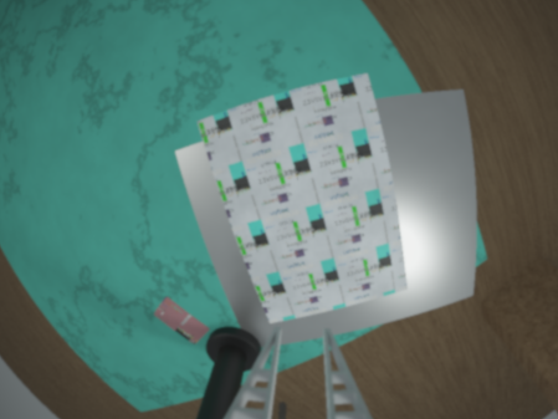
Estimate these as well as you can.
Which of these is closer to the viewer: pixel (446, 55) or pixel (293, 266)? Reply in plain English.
Pixel (293, 266) is closer.
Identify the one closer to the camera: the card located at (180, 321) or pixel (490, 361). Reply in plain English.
The card located at (180, 321) is in front.
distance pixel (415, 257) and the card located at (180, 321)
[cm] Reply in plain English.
37.1 cm
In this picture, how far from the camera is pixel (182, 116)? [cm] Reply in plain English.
30.9 cm from the camera.
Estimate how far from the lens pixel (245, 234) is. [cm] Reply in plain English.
Pixel (245, 234) sits about 34.3 cm away.
